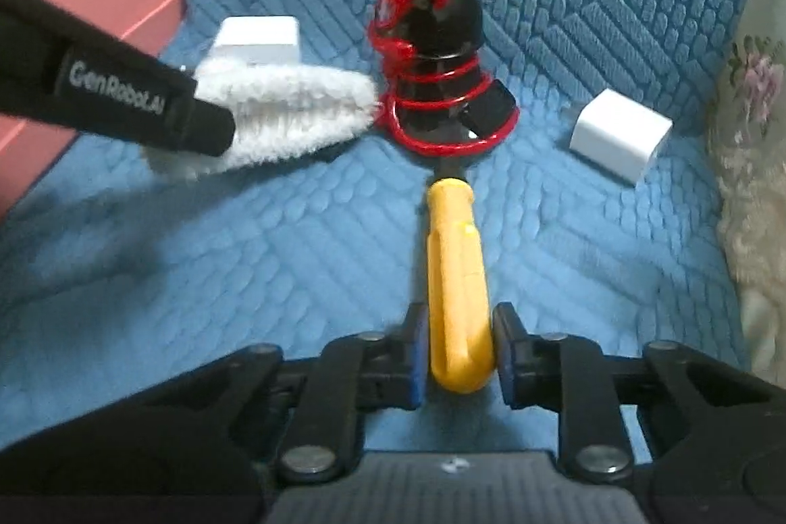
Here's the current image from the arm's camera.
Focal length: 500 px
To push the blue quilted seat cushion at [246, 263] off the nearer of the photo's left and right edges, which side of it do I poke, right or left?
Right

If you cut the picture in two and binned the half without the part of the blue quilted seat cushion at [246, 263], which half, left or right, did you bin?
Right

